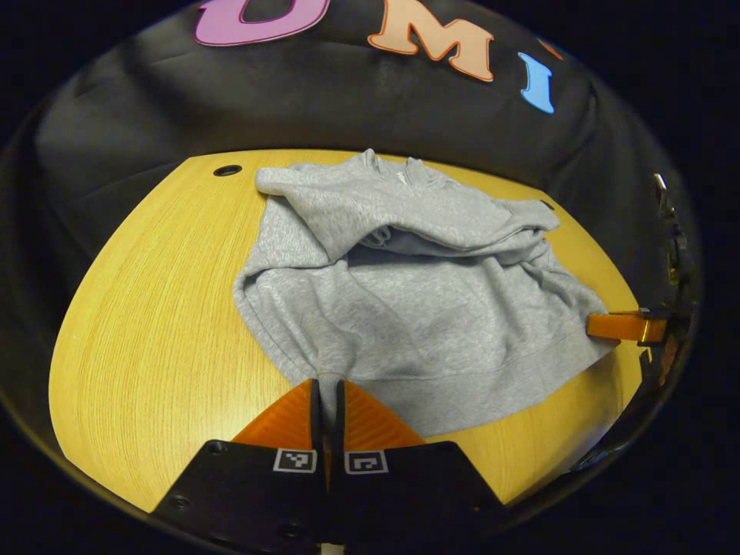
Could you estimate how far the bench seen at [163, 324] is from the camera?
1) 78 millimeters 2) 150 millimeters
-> 2)
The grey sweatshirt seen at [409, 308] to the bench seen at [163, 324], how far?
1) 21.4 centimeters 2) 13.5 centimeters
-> 1)
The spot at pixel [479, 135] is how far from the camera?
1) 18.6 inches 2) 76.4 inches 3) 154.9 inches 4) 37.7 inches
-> 1)
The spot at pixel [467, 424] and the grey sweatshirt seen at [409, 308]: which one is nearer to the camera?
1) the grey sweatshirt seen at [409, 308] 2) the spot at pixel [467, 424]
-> 2)
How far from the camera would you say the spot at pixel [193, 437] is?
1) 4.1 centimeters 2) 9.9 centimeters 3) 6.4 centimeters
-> 2)
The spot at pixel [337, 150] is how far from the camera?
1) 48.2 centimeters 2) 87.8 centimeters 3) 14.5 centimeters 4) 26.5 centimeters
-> 1)
